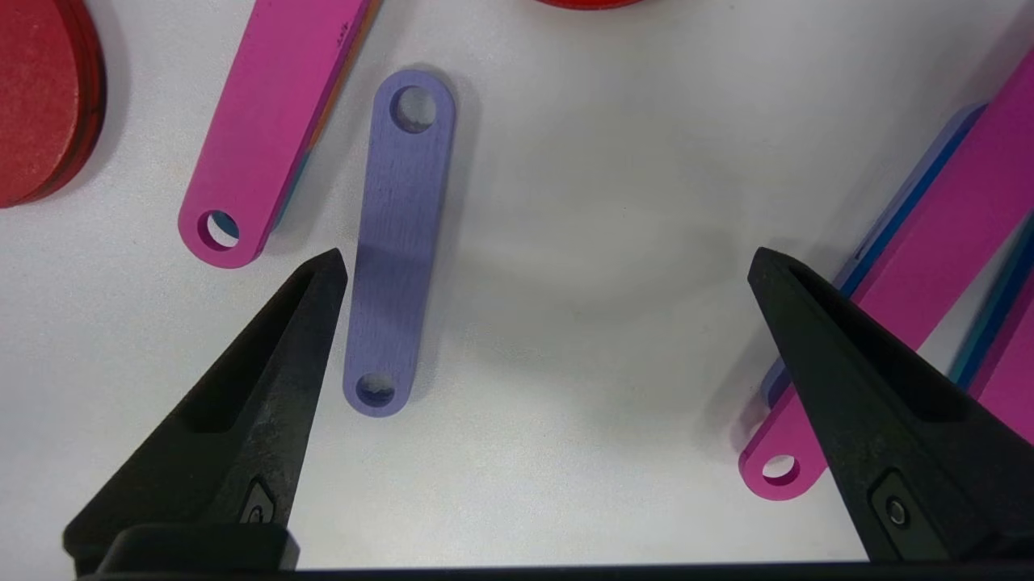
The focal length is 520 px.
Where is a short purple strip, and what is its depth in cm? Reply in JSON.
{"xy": [400, 243], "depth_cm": 12.6}
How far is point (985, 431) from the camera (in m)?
0.07
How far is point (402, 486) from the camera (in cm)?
15.3
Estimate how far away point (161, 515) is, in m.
0.06
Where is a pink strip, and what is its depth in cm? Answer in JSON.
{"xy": [271, 133], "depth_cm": 11.6}
